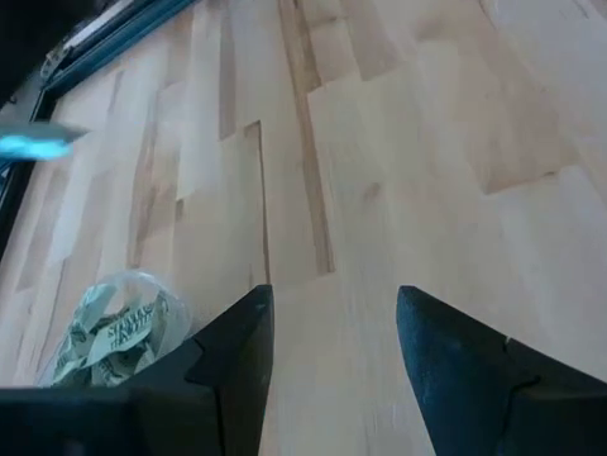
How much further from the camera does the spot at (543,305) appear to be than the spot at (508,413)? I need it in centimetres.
11.4 cm

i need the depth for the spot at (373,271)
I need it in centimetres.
22.0 cm

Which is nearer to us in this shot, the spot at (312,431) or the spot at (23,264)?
the spot at (312,431)

